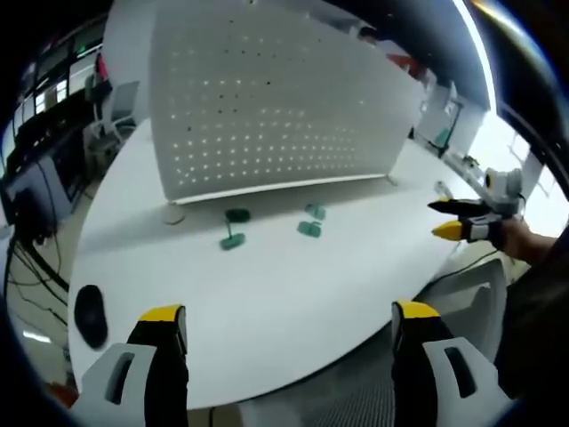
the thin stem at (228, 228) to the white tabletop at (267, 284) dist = 124 millimetres.
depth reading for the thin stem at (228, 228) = 326 millimetres.
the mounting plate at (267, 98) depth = 276 millimetres.
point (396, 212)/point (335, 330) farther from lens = Point (396, 212).
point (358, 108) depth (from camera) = 367 millimetres.
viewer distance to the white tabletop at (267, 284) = 265 millimetres.
